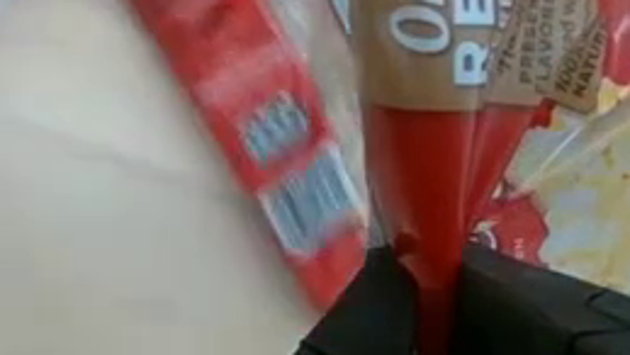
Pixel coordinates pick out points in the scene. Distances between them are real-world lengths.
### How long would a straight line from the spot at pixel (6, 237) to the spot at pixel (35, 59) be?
Around 5.7 cm

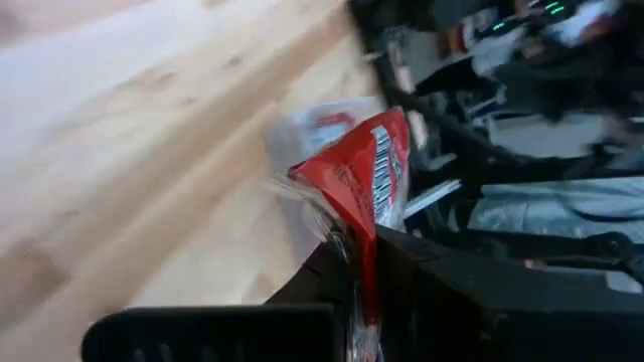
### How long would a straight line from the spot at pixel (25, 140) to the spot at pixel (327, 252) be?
Around 21.2 cm

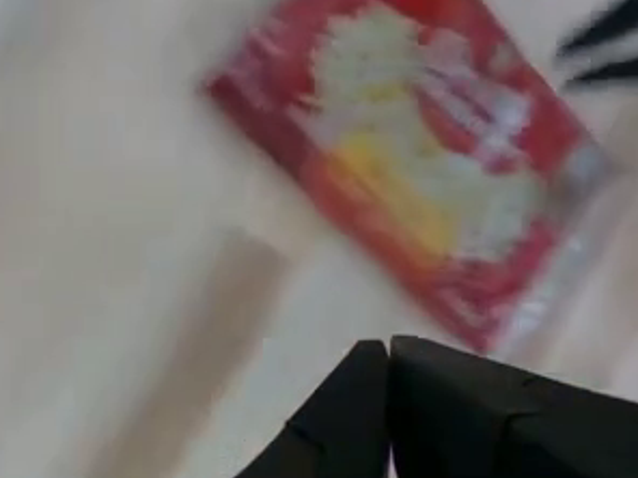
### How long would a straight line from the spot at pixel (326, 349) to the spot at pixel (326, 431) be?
Around 19.9 cm

